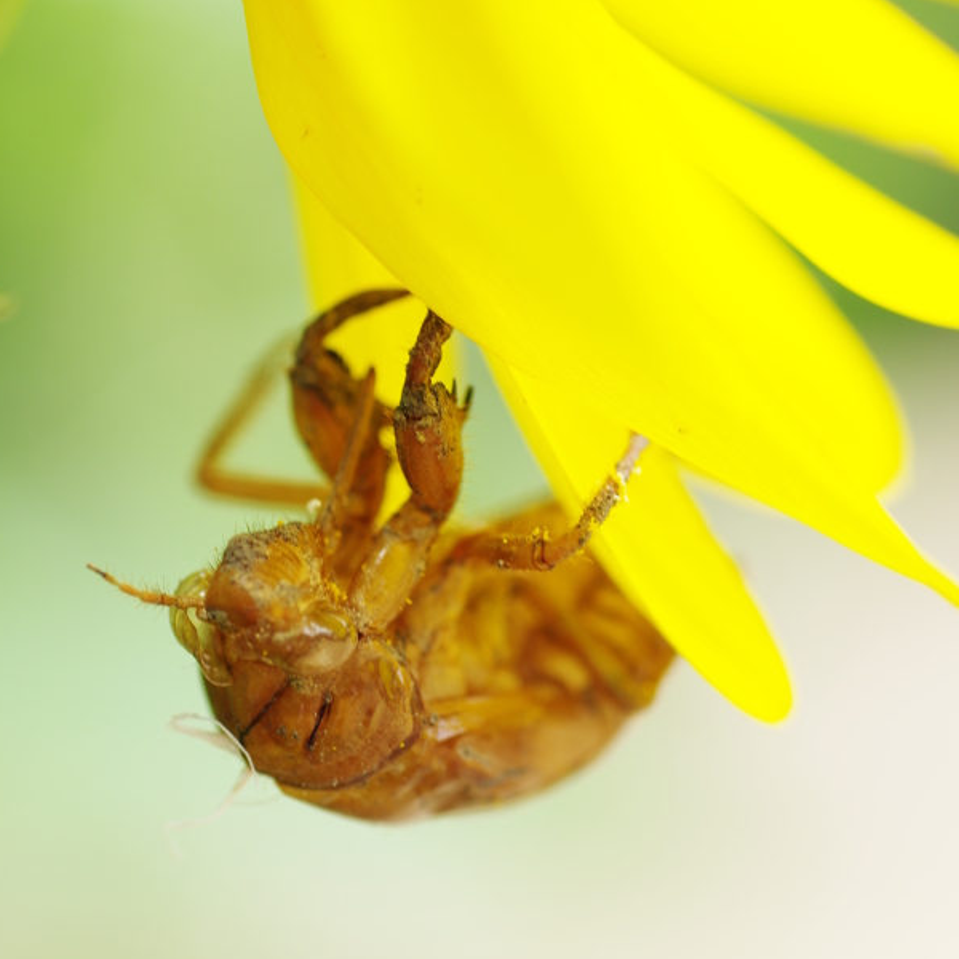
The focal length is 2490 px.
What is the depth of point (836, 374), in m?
0.127
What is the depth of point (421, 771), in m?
0.161
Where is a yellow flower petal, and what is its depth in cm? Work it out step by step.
Location: (657, 547)
Opposite edges: (496, 362), (783, 715)
Span in the image = sqrt((783 - 496)^2 + (715 - 362)^2) = 455 px
Real span ≈ 2.3 cm
Distance = focal length * real span / span in the image = 2490 * 2.3 / 455 = 12.6 cm
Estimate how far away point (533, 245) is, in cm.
11.6
